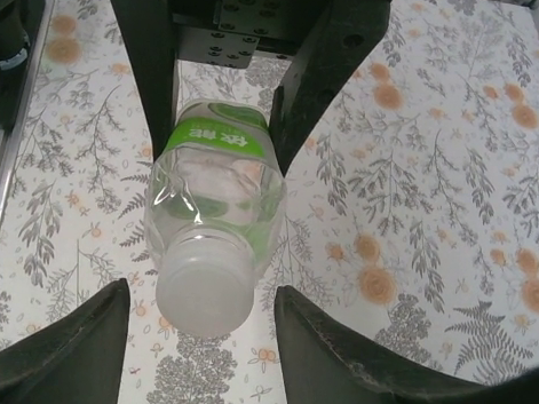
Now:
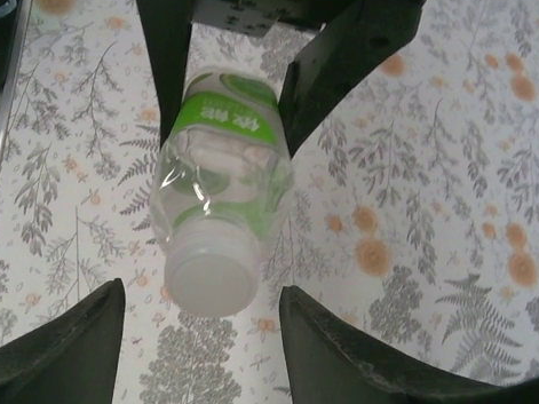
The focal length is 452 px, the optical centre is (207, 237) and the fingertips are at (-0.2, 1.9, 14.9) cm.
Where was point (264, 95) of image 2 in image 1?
[253, 118]
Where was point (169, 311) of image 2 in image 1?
[168, 341]
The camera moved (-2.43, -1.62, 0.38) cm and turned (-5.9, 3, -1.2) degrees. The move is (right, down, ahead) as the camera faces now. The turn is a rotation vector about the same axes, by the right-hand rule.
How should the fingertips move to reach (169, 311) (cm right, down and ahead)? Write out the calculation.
In image 1: (168, 341)
Lens distortion: small
With the camera's turn undone = (168, 341) rotated by (5.9, -3, 1.2) degrees = (143, 292)
Parallax in x = 143 − 169 = -26 px
Pixels from centre = 143 − 207 = -64 px
Depth = (focal length × move right − pixels from centre × move ahead) ÷ parallax = (452 × (-2.43) − (-64) × 0.38) ÷ (-26) = (-1098.36 − (-24.32)) ÷ (-26) = -1074.04 ÷ (-26) = 41.3 cm
Right of the camera = (x − centre x) × depth ÷ focal length = (169 − 207) × 41.3 ÷ 452 = -3.5 cm
Down from the camera = (y − centre y) × depth ÷ focal length = (311 − 237) × 41.3 ÷ 452 = 6.8 cm
From the fingertips = (right, down, depth) − fingertips = (-3.5, 6.8, 41.3) − (-0.2, 1.9, 14.9) = (-3.3, 4.9, 26.4) cm
Would the fingertips close on that exact spot? no
